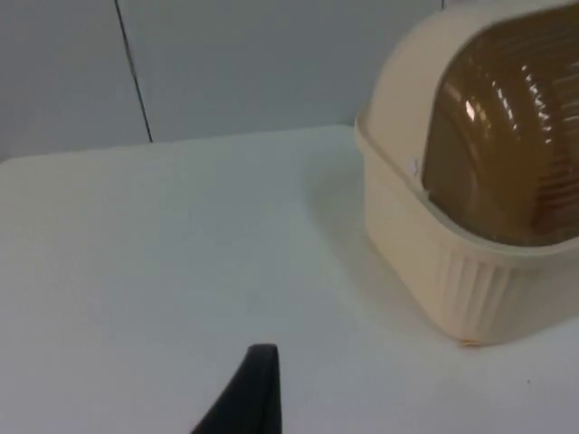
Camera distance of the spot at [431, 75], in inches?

Around 17.2 in.

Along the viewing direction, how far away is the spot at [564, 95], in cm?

I'd say 41.1 cm.

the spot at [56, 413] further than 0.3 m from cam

Yes.

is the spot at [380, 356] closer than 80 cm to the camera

Yes.

